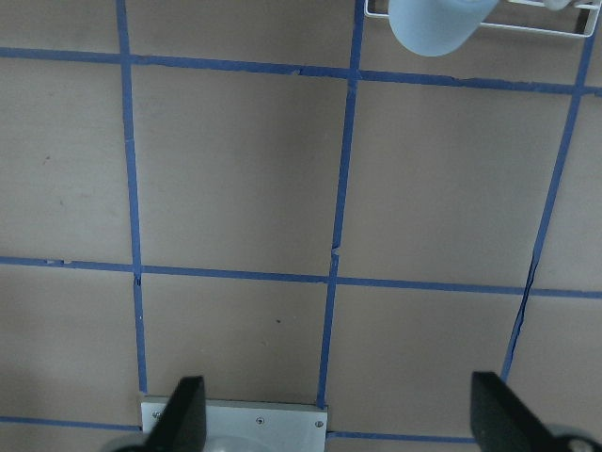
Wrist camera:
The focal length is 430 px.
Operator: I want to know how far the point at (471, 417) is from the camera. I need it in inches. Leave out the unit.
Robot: 5.8
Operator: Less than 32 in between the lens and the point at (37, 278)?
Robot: yes
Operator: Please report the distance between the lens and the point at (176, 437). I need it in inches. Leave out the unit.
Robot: 4.4
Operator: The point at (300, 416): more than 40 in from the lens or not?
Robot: no
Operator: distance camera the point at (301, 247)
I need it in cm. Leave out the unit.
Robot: 52.4
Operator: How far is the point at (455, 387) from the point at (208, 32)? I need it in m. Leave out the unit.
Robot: 0.537
